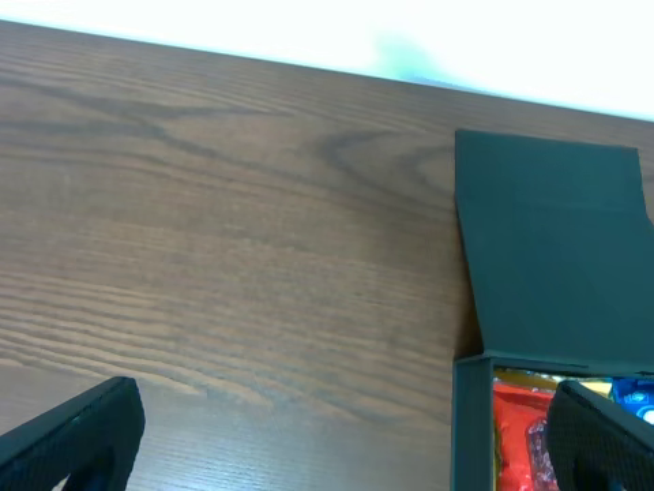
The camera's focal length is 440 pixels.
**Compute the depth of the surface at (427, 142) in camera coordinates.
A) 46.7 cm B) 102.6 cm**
A)

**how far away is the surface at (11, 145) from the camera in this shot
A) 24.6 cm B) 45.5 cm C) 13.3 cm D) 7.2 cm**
B)

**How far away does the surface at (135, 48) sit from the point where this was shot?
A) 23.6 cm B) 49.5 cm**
B)

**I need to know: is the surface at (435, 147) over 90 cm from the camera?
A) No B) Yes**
A)

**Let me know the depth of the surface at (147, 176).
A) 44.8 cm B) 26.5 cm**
A)

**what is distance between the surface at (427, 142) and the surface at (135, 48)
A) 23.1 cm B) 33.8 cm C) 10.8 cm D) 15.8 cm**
B)

